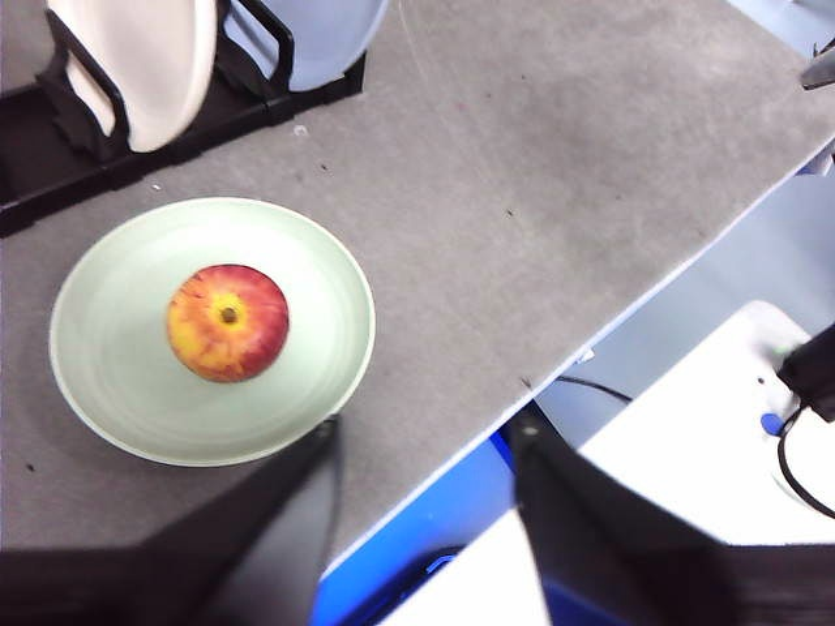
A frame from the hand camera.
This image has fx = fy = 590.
Q: Looking at the picture, what's the actual width of the plate at (x=120, y=374)?
A: 198 mm B: 96 mm C: 843 mm D: 408 mm
A: A
Q: closest to cam between the rack and the apple?
A: the rack B: the apple
A: B
Q: What is the Euclidean distance between the rack at (x=59, y=162) and the apple at (x=227, y=320)?
A: 450 mm B: 107 mm C: 219 mm
A: C
Q: How far back from the lens is the plate at (x=120, y=374)?
A: 210 mm B: 377 mm
A: B
